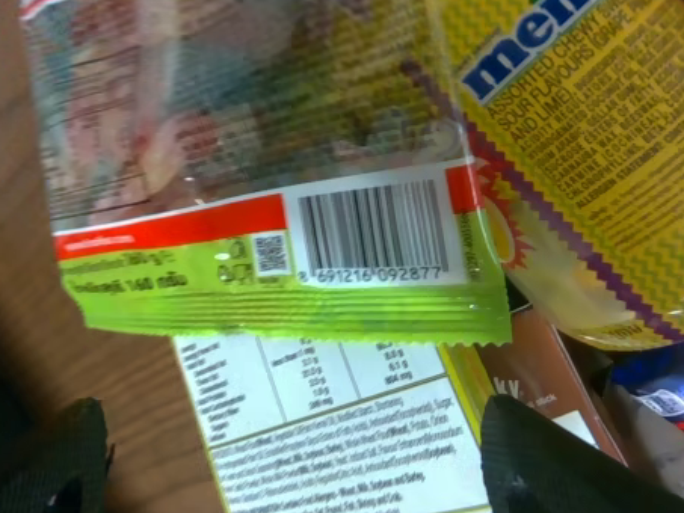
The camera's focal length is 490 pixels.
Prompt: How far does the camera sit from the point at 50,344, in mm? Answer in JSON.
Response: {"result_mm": 219}

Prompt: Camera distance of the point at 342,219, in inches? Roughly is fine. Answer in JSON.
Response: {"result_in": 4}

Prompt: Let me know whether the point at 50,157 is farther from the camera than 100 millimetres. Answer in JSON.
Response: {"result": true}

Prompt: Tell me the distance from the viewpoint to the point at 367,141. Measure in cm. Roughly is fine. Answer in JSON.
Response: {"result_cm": 10}

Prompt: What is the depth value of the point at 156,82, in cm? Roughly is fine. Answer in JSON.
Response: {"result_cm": 12}

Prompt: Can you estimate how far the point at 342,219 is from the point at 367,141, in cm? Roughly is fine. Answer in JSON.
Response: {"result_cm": 2}

